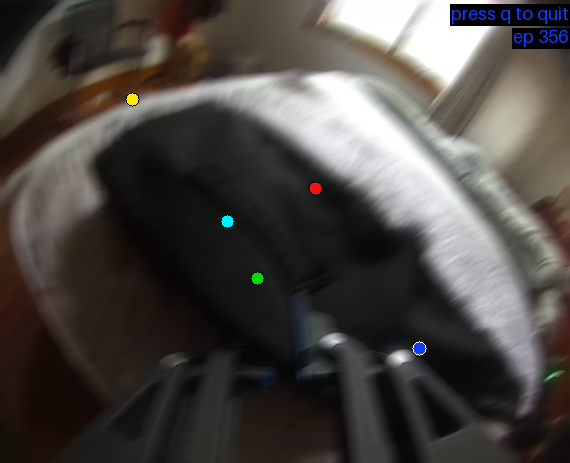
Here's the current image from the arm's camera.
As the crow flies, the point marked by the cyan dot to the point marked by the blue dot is 7.6 inches.
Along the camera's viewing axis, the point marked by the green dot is 3.9 inches out.
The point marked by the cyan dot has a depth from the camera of 4.3 inches.
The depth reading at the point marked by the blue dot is 6.1 inches.
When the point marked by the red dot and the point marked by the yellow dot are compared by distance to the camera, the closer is the point marked by the red dot.
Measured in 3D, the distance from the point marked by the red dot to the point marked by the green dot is 4.3 inches.
